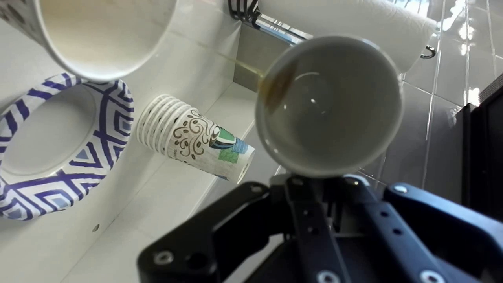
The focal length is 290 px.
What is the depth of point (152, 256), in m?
0.086
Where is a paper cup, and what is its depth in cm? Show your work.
Pixel: (205, 146)
Edge pixels: (172, 128), (249, 164)
Span in the image = sqrt((249 - 172)^2 + (164 - 128)^2) = 85 px
Actual span: about 11.9 cm
Depth = focal length * actual span / span in the image = 290 * 11.9 / 85 = 40.6 cm
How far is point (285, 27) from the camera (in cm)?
55.4
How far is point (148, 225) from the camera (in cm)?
49.1
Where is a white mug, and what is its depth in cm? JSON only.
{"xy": [329, 110], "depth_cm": 15.4}
